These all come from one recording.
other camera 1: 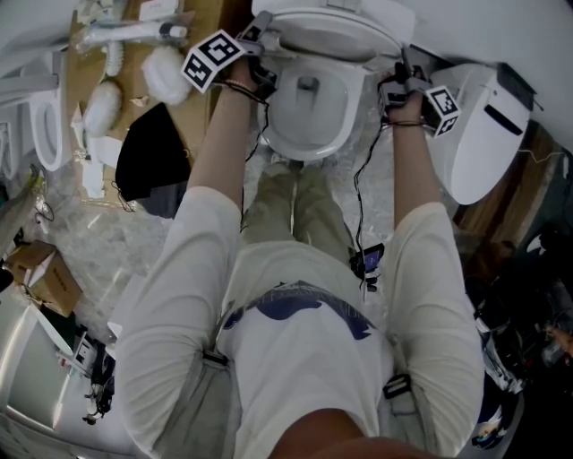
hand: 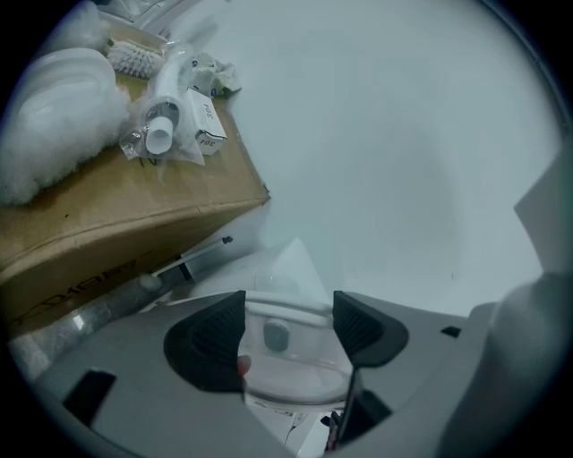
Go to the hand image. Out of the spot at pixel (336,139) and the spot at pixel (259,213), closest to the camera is the spot at pixel (336,139).
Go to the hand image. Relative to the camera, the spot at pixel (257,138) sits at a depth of 307 mm.
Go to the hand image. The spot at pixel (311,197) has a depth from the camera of 308 mm.
